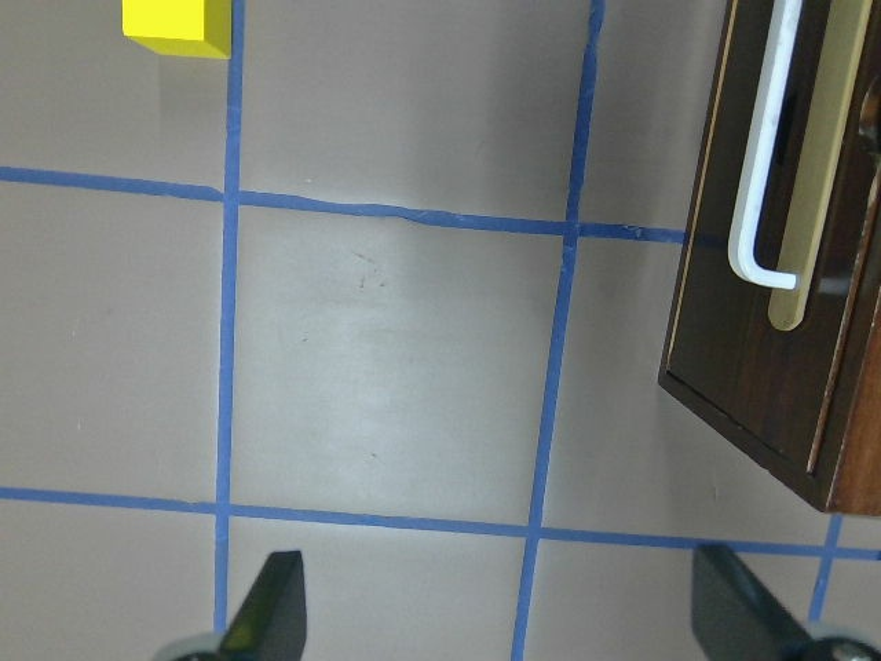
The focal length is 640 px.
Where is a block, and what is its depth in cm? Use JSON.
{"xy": [187, 28], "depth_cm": 37.5}
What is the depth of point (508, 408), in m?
0.481
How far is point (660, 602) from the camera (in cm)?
51.6
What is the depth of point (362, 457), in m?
0.485
